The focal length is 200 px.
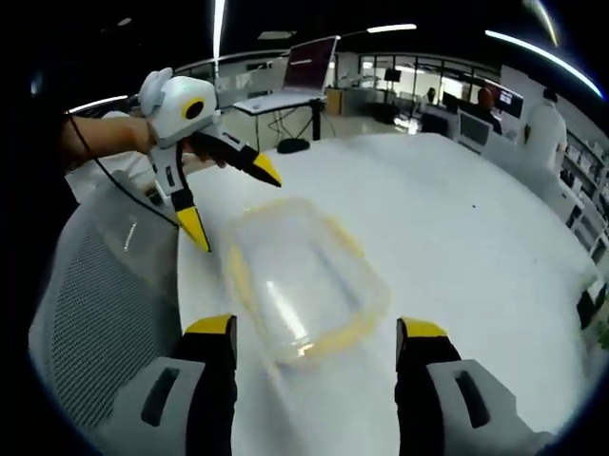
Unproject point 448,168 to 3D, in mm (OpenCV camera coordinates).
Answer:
(426, -197, 509)

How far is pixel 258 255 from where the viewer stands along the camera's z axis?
27.4 cm

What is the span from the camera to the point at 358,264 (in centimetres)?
25.8

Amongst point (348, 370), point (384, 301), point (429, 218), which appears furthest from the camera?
point (429, 218)

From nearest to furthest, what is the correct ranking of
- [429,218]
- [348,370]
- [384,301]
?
[348,370] → [384,301] → [429,218]

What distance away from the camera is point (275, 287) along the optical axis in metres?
0.235

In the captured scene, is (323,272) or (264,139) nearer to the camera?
(323,272)

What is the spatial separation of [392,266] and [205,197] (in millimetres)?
392

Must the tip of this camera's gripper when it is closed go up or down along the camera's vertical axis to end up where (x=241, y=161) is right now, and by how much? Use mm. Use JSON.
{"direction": "up", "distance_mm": 141}

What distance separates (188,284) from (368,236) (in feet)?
0.891

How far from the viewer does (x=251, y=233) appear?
0.306 m

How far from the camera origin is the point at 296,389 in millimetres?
147

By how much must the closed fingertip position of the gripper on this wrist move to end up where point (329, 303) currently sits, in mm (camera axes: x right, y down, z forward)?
(7, 27, 91)

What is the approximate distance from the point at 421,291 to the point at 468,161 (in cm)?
69.3

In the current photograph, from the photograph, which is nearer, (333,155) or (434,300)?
(434,300)

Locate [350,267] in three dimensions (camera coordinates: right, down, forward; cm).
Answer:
(4.8, 4.7, 25.5)

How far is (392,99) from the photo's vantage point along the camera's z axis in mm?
4128

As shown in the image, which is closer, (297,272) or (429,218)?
(297,272)

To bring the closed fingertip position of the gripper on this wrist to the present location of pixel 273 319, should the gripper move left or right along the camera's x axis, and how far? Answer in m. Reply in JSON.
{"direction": "left", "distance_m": 0.055}

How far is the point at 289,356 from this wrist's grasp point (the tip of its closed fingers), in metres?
0.091

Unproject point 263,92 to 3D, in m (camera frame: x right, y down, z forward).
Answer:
(-1.442, -3.992, 4.667)

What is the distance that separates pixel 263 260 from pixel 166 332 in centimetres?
17.7

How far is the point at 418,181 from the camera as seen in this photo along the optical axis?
428 millimetres

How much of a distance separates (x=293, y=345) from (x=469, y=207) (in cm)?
44.7

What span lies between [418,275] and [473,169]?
59.7 cm

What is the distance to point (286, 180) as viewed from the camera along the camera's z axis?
16.76 inches

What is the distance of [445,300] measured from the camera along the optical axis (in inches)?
8.14
